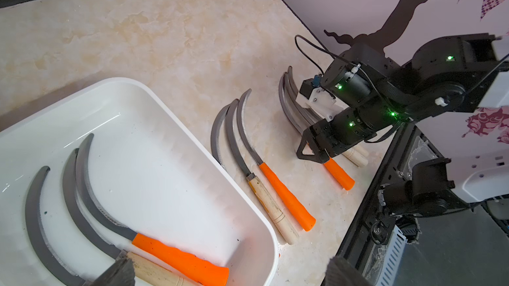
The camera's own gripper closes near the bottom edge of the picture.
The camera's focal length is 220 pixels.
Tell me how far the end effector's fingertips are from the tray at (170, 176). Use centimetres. 28.5 centimetres
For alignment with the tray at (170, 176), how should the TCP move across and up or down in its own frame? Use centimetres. 9.4 centimetres left; 11.7 centimetres down
